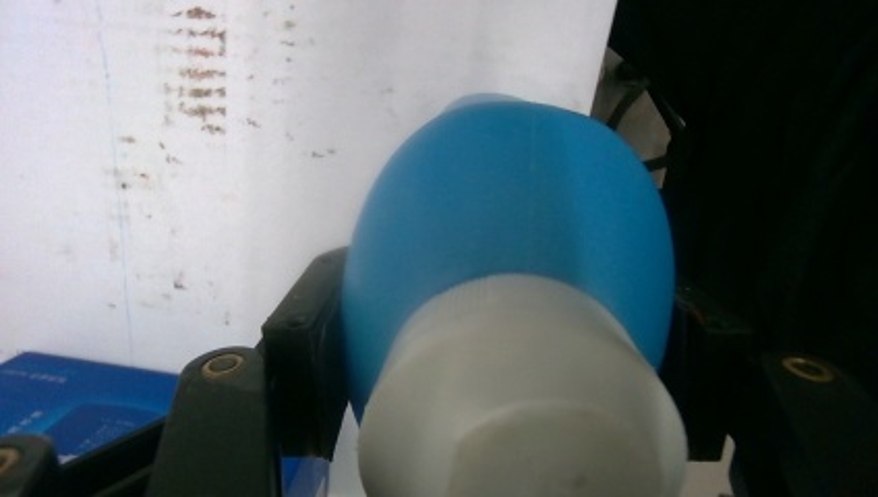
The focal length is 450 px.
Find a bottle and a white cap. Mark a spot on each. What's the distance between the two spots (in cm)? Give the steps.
Bottle: pixel (508, 288), depth ≈ 6.8 cm
White cap: pixel (520, 408), depth ≈ 5.1 cm
Gap across the image ≈ 1.2 cm
Depth gap = 6.8 - 5.1 = 1.7 cm
Distance = √(gap across the image² + depth gap²) = √(1.2² + 1.7²) = 2.1 cm
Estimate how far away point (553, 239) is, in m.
0.078
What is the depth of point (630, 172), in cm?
8.8
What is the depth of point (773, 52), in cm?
32.9
